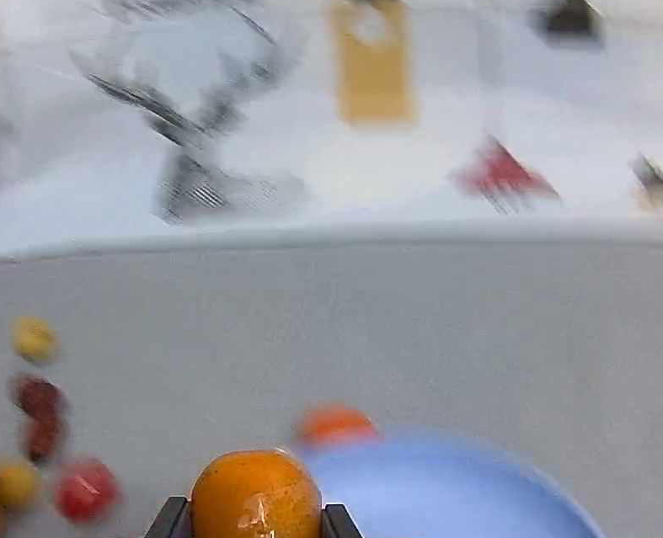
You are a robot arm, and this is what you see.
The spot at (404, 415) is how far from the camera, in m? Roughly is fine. 0.33 meters
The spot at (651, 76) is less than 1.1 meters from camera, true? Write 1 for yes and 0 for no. 1
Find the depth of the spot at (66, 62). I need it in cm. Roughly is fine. 51 centimeters
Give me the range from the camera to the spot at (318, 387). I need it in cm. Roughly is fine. 35 centimeters
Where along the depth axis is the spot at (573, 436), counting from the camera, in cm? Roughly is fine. 31 centimeters
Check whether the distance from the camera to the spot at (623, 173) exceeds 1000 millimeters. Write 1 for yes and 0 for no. 0
